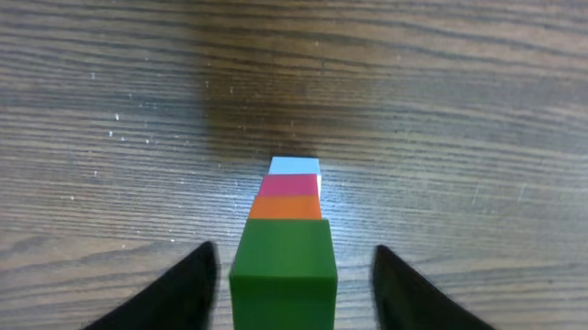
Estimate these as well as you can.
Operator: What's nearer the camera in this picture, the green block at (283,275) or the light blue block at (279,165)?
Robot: The green block
